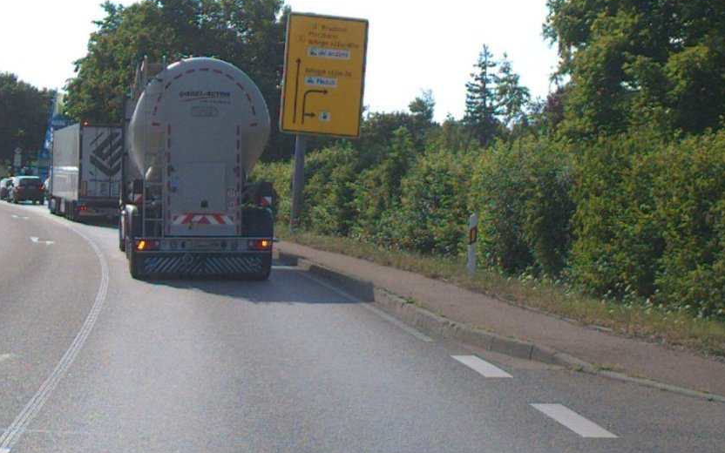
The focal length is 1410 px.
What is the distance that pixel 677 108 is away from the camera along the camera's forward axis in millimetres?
21305

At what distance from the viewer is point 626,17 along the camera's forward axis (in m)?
23.1

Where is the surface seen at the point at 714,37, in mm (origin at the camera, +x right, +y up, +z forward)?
(5114, 2618, 20733)

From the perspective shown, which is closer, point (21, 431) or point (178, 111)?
point (21, 431)

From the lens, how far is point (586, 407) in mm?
10919

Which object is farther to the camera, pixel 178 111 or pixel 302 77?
pixel 302 77

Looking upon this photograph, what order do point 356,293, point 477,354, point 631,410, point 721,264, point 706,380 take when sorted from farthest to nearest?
point 356,293 > point 721,264 > point 477,354 > point 706,380 > point 631,410

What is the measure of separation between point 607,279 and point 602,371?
6438 mm

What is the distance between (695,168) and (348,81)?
27.1 metres

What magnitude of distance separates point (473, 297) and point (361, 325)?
10.3 feet

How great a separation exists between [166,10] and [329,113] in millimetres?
36096

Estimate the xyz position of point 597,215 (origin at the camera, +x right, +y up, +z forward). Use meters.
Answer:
(3.24, 0.14, 19.66)

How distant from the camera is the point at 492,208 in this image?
24851 mm

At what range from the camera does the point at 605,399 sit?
36.8 ft

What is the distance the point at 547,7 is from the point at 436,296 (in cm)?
880

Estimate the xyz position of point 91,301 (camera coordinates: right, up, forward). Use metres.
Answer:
(-3.76, -1.00, 19.37)

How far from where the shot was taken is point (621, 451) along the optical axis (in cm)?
900

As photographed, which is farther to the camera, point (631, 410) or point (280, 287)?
point (280, 287)

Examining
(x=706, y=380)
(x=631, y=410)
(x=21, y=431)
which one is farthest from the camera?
(x=706, y=380)

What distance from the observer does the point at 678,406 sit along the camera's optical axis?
11.0m

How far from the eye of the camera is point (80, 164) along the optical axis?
56.8 meters

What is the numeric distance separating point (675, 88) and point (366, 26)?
908 inches

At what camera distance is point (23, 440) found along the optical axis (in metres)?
8.76
